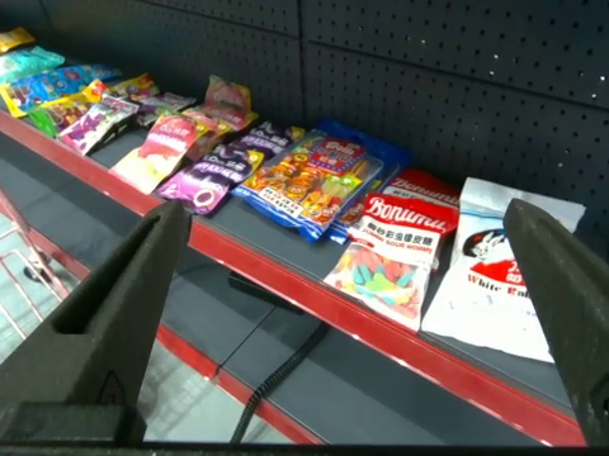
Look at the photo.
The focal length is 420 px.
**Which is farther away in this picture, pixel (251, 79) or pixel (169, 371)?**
pixel (169, 371)

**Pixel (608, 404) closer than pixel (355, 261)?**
yes

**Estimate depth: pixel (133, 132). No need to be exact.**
83 centimetres

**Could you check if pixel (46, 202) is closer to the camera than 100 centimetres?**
no

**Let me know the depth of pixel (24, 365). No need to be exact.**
7 centimetres

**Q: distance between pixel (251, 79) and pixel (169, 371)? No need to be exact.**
72 centimetres

